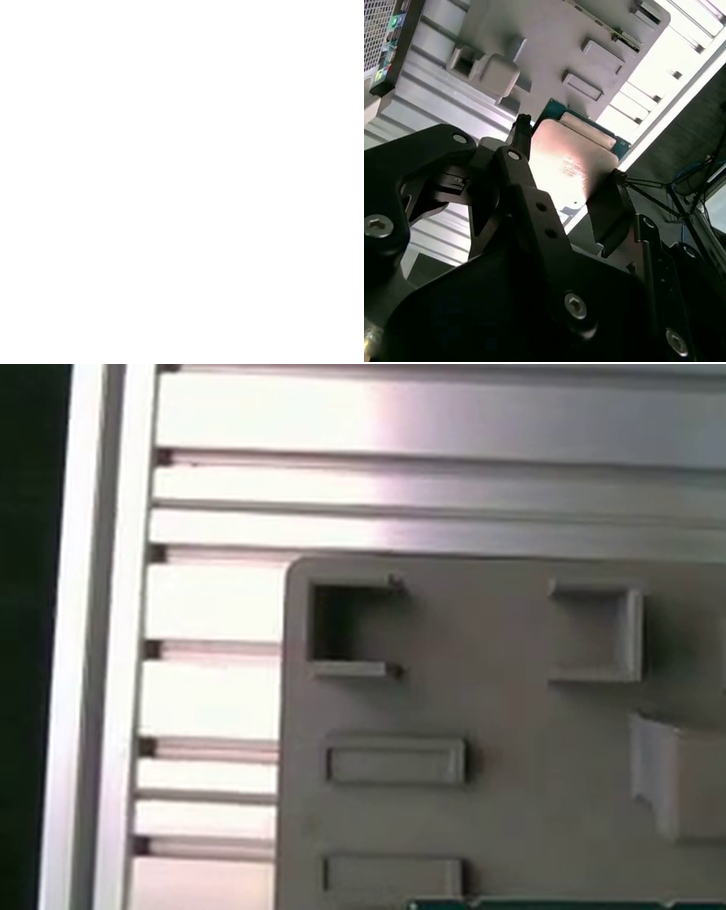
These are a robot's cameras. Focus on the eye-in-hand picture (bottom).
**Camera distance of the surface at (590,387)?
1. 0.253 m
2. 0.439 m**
2. 0.439 m

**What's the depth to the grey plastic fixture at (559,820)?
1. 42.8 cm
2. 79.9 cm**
1. 42.8 cm

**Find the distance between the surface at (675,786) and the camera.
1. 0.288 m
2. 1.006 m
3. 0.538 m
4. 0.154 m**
1. 0.288 m

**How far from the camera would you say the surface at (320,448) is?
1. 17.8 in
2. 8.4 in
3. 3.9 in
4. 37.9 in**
1. 17.8 in

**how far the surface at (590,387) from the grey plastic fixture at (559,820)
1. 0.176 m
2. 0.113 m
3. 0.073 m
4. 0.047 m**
1. 0.176 m

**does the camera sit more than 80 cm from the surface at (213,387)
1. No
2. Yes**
1. No

